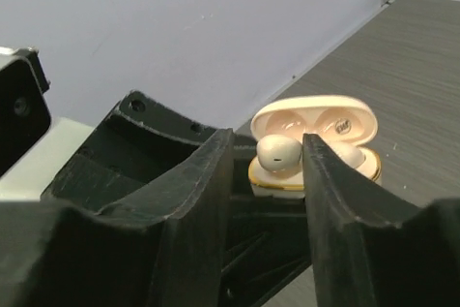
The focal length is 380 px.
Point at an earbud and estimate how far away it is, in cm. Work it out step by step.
Position in the image: (278, 152)
Edges: (279, 135), (279, 170)
Size in pixels = 170 - 135 = 35 px
Real size ~ 1.4 cm
Depth = focal length * real size / size in pixels = 380 * 1.4 / 35 = 15.2 cm
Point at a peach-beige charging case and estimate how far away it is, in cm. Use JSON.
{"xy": [332, 117], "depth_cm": 15.1}
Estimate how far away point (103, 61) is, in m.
0.545
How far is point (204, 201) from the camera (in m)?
0.095
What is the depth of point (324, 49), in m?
0.766
